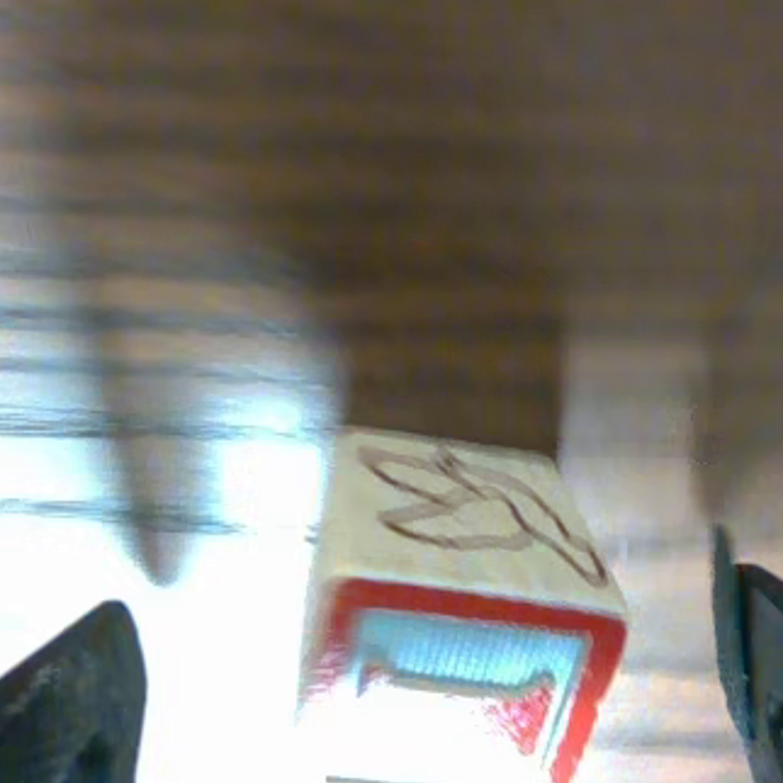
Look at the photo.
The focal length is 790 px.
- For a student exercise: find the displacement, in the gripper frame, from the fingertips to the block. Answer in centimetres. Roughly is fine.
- Right 1 centimeter, then up 2 centimeters, then back 2 centimeters
